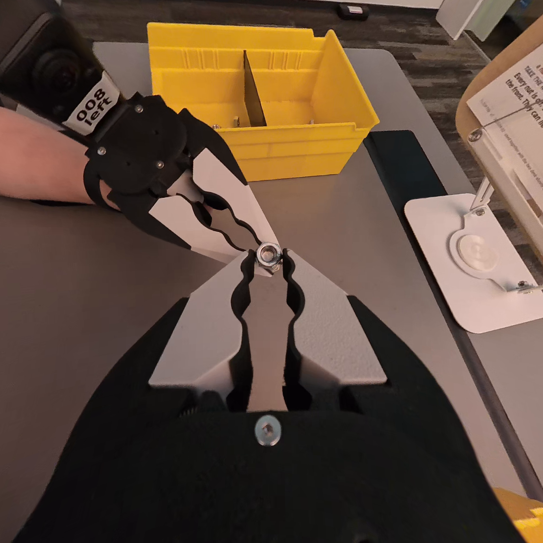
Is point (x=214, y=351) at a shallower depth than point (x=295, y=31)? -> yes
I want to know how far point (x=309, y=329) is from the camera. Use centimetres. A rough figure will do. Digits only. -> 8
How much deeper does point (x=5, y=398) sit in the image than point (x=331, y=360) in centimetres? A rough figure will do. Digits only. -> 16
